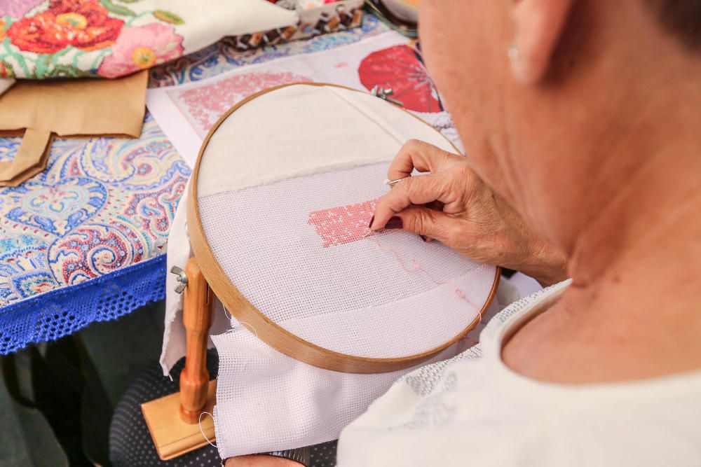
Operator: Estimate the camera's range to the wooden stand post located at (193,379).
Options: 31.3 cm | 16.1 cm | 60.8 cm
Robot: 60.8 cm
